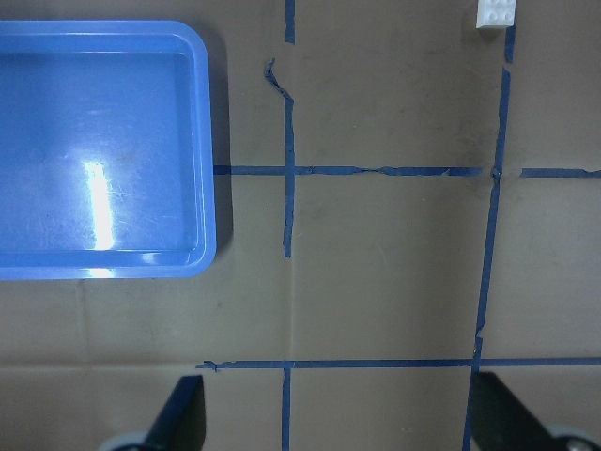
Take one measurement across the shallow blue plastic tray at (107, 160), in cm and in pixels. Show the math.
True size: about 26.4 cm
Edge pixels: (107, 22), (107, 277)
Size in pixels = 277 - 22 = 255 px
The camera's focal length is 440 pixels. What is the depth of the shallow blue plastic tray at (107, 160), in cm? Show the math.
Distance = focal length * true size / size in pixels = 440 * 26.4 / 255 = 45.6 cm
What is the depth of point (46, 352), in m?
0.531
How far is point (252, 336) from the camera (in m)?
0.534
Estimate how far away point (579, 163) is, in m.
0.502
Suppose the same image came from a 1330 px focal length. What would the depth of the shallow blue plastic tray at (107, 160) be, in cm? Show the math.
Distance = focal length * true size / size in pixels = 1330 * 26.4 / 255 = 137.7 cm
